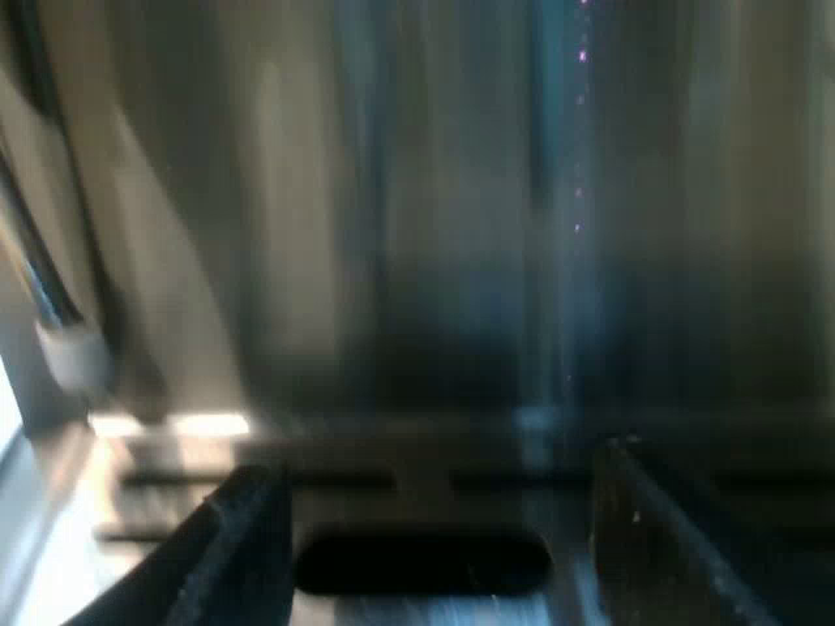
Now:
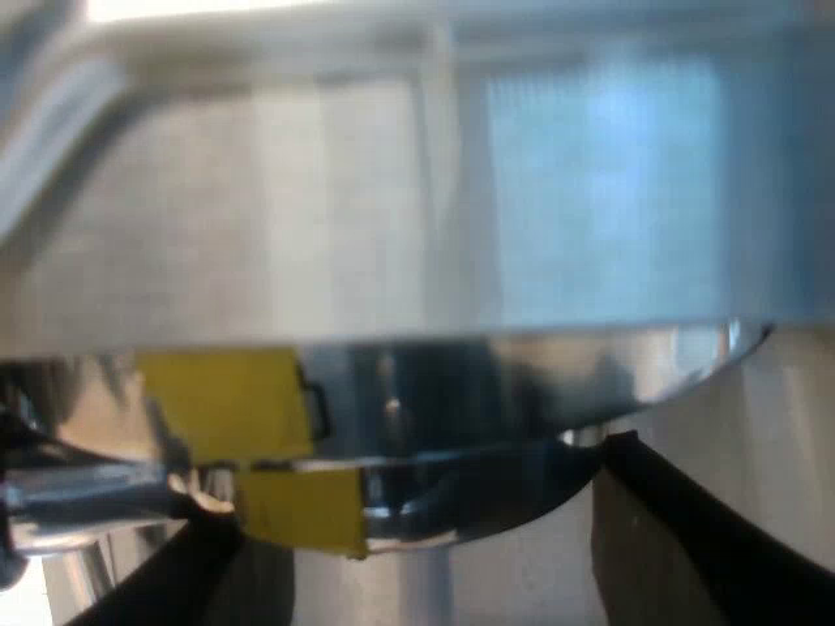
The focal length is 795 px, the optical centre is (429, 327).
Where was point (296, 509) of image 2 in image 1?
out of view
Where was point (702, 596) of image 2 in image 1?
on the gripper
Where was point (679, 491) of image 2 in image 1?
on the gripper
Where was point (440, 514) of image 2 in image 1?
out of view
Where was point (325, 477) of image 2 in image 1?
out of view
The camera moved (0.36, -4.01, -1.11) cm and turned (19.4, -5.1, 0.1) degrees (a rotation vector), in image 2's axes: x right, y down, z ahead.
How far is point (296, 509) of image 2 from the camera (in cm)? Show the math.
Match in image 1: out of view, so can't triangulate
Estimated depth ≈ 8.8 cm
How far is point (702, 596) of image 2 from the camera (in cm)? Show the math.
Match in image 1: it moves with the camera, so can't triangulate
Estimated depth ≈ 7.9 cm
